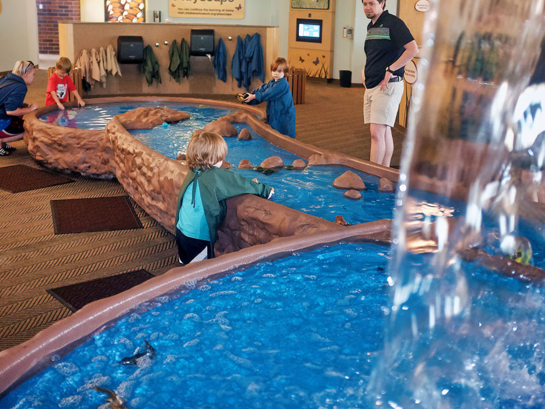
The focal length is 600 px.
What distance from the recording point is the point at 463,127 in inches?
56.0

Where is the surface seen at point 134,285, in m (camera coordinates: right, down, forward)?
(-0.80, 0.47, 3.48)

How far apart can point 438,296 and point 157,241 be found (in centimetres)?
241

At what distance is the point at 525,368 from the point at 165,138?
14.3 ft

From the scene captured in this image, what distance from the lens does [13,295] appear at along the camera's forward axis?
3.32m

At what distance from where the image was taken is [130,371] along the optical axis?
218cm

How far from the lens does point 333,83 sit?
43.0 feet

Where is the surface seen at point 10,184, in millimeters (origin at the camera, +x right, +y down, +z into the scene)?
(-2350, -178, 5376)

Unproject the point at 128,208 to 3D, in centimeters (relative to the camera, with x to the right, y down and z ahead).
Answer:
(-118, 3, 487)

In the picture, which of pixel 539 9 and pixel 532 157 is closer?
pixel 539 9

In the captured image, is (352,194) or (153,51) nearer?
(352,194)

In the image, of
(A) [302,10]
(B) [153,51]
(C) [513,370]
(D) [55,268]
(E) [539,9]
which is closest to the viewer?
(E) [539,9]

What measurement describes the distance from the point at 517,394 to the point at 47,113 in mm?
6042

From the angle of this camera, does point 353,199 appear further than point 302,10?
No

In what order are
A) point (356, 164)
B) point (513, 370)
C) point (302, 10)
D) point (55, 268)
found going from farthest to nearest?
point (302, 10) → point (356, 164) → point (55, 268) → point (513, 370)

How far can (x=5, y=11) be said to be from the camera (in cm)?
1224

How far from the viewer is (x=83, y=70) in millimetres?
9783

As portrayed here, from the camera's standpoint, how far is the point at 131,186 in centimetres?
497

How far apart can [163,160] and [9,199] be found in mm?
1640

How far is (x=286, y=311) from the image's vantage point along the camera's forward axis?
2.60m

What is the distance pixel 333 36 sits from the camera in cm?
1281

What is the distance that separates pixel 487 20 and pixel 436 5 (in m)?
0.12

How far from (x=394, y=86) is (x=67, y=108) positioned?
4.22m
